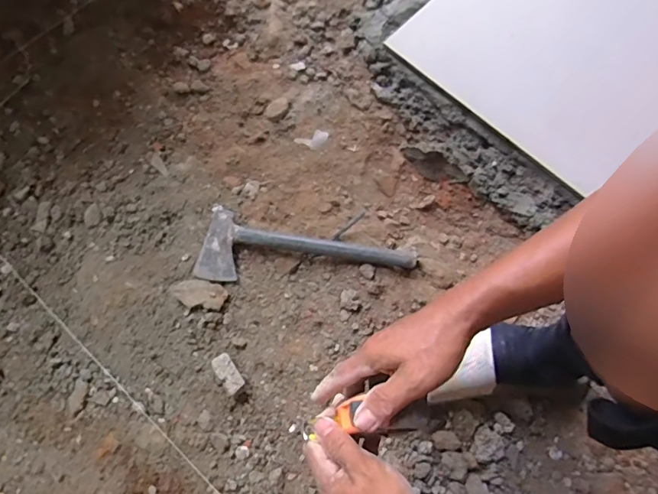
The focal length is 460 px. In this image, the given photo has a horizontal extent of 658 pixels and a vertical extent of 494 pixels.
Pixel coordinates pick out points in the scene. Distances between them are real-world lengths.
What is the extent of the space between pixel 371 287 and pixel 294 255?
0.112m

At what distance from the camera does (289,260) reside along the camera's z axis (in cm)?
62.4

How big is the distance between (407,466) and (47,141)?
2.159ft

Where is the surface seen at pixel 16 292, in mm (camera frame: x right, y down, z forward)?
(-400, 58, 553)

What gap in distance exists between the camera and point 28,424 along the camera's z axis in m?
0.515

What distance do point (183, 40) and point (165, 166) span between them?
0.250 metres

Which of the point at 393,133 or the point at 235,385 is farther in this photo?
the point at 393,133

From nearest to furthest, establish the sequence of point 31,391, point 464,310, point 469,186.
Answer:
point 464,310, point 31,391, point 469,186

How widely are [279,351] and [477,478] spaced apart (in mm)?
282

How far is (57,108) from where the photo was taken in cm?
64.9

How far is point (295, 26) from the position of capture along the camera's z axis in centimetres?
74.9

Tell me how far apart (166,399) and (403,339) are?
32.6 cm

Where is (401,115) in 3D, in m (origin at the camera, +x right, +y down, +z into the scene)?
(0.110, -0.201, 0.713)

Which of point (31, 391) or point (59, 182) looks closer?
point (31, 391)

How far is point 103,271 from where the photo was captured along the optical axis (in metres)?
0.567

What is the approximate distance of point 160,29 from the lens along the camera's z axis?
730mm

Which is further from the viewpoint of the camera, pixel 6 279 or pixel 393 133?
pixel 393 133

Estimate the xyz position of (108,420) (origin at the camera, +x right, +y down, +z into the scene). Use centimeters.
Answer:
(-26.3, 20.7, 52.3)

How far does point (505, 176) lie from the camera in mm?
690

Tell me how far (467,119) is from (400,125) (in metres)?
0.098

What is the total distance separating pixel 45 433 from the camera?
51.5 centimetres

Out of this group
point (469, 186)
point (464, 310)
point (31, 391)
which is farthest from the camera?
point (469, 186)

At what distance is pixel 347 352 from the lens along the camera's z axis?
585 millimetres
